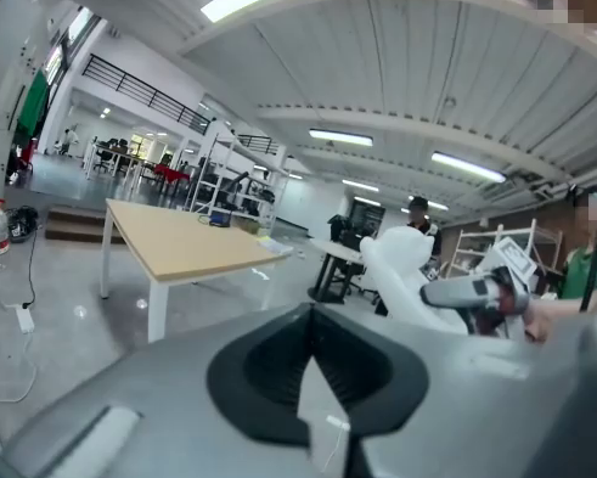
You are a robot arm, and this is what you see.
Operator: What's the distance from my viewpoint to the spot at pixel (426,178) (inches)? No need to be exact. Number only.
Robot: 141
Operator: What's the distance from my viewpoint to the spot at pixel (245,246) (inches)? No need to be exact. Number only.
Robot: 45
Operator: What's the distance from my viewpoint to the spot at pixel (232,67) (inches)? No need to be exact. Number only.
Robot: 77
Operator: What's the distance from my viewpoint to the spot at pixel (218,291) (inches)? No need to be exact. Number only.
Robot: 71
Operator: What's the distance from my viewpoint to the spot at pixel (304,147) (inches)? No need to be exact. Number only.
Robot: 176
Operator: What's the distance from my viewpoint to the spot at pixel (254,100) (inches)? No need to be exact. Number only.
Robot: 113
